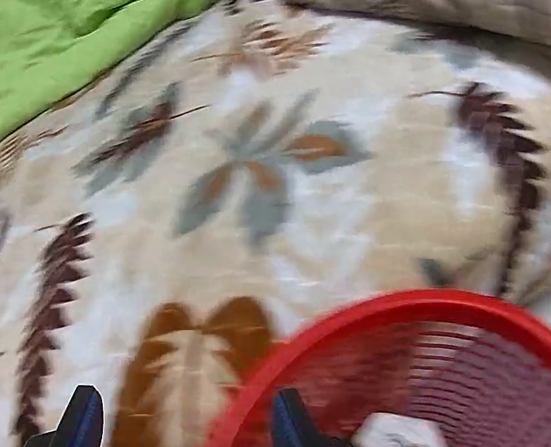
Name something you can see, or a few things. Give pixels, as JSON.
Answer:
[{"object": "red mesh waste basket", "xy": [514, 362]}]

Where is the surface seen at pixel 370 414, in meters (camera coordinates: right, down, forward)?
(0.071, 0.129, 0.282)

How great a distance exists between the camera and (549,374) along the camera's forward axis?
0.182 m

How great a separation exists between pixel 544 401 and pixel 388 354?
9.8 cm

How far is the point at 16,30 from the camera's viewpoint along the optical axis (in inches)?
24.13

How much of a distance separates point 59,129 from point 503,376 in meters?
0.548

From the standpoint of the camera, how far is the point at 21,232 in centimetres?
37.6

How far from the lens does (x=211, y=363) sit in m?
0.240

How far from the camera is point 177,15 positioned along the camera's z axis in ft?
2.072

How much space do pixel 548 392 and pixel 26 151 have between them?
545mm

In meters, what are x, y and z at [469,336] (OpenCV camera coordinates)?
(0.108, 0.056, 0.216)

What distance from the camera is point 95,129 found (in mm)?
477

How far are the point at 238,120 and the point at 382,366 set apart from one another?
23.6 cm

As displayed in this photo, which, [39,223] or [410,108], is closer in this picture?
[410,108]

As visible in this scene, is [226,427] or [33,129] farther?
[33,129]

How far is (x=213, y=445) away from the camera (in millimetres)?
189

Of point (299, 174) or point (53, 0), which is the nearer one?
point (299, 174)

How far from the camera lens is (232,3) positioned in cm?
60.8
